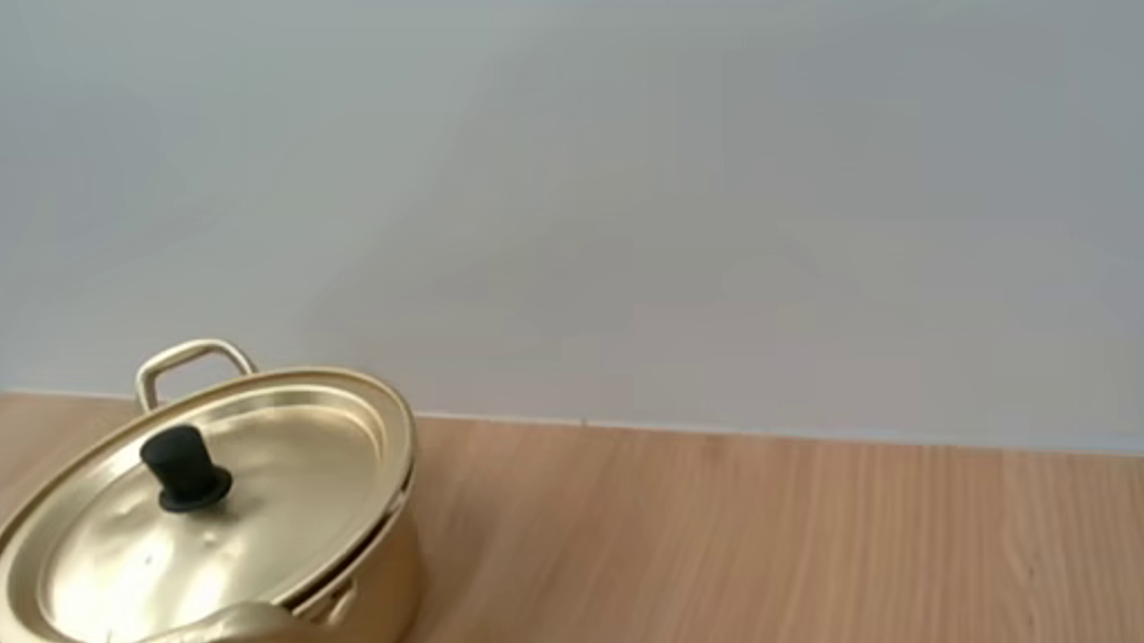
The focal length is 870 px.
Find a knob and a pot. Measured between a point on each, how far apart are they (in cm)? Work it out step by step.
Knob: pixel (176, 455), depth ≈ 31.8 cm
Pot: pixel (216, 569), depth ≈ 30.3 cm
Offset across the image ≈ 4.6 cm
Depth offset = 31.8 - 30.3 = 1.5 cm
Total distance = √(offset across the image² + depth offset²) = √(4.6² + 1.5²) = 4.8 cm
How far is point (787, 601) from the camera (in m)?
0.34
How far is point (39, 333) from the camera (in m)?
0.56
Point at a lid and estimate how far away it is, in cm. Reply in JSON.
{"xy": [237, 495], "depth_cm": 33.1}
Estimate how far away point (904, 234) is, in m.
0.34
